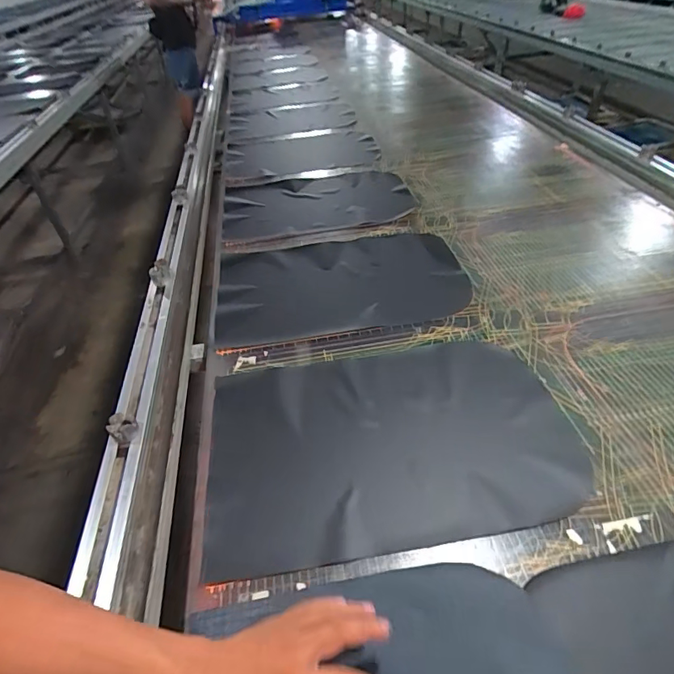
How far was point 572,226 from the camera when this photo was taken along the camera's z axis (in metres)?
1.101

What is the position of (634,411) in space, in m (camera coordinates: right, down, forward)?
(0.438, 0.109, 0.655)

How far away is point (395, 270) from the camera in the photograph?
0.972 meters

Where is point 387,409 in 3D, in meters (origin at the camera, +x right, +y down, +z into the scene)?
(0.078, 0.112, 0.682)

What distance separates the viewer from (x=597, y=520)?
53.8 centimetres

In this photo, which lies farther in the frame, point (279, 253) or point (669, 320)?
point (279, 253)

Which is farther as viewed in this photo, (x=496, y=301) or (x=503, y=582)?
(x=496, y=301)

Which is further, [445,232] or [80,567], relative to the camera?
[445,232]

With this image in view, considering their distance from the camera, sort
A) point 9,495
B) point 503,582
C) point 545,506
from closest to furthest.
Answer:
point 503,582
point 545,506
point 9,495

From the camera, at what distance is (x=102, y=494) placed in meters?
0.584

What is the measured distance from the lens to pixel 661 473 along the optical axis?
0.577 meters

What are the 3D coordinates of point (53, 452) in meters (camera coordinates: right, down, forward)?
(-1.089, 0.444, 1.710)

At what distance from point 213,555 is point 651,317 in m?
0.832

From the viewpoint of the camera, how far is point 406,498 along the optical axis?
0.573m

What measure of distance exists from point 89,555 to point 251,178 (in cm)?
114.4

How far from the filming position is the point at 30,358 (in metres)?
1.945

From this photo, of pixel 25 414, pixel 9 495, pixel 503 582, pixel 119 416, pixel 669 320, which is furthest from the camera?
pixel 25 414

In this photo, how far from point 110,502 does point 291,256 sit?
64.1cm

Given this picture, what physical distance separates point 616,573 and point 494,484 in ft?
0.506

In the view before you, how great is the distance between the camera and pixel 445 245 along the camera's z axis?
1049 millimetres

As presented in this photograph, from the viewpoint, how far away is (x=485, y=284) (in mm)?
927

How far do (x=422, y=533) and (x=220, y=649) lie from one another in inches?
10.17

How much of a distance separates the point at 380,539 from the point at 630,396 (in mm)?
441
